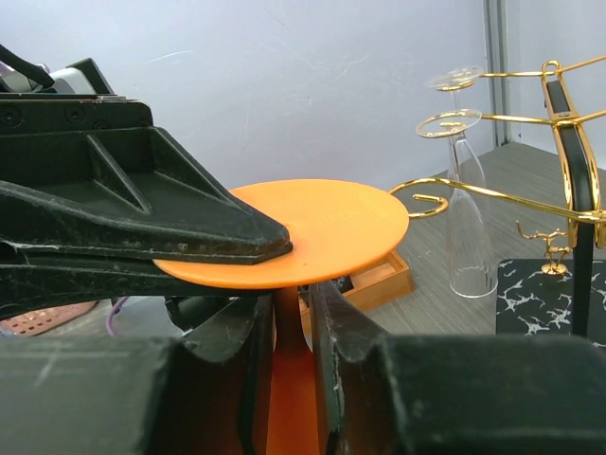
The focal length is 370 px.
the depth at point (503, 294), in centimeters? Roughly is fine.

51 centimeters.

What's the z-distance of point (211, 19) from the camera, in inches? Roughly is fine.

27 inches.

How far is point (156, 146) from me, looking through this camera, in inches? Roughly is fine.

5 inches.

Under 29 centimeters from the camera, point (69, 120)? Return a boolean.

True

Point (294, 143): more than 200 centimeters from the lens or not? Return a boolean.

False

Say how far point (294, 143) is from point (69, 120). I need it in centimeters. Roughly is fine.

73 centimeters.

